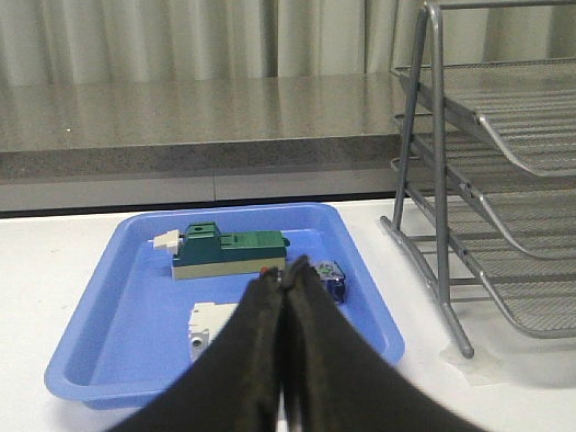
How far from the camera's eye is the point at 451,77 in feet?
2.152

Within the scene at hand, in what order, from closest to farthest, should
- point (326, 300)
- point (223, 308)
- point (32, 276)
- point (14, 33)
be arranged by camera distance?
point (326, 300) < point (223, 308) < point (32, 276) < point (14, 33)

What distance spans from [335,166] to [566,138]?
33.5cm

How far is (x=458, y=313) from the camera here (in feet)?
1.636

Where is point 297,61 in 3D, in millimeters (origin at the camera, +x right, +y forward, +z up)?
(22, 1277, 370)

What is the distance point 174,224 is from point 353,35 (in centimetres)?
78.7

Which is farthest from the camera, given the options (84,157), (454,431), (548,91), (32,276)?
(84,157)

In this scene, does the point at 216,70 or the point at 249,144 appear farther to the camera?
the point at 216,70

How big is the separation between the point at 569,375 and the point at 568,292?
0.109 metres

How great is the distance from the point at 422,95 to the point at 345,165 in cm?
23.1

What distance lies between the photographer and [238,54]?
126.3 centimetres

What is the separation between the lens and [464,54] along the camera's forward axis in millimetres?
1290

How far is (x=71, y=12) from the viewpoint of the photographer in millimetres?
1176

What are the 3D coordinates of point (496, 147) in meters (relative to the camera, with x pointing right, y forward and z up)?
(0.148, 0.382, 0.049)

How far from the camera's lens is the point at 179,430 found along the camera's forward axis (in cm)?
6.5

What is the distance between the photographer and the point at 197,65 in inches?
49.09

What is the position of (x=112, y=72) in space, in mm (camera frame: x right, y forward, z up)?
(-420, 1269, 342)

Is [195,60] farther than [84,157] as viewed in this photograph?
Yes

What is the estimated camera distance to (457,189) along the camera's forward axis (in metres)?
0.450

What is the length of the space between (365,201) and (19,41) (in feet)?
3.030

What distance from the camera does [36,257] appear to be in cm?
63.0

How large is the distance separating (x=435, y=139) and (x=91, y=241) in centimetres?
43.1

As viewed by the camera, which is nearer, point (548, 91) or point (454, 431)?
point (454, 431)
